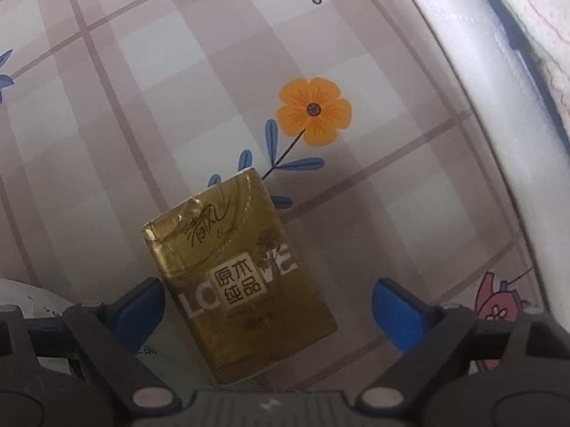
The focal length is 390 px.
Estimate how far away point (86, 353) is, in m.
0.072
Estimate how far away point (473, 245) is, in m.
0.173
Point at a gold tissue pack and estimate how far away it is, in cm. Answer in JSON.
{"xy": [252, 307], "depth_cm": 13.3}
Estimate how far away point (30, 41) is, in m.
0.185
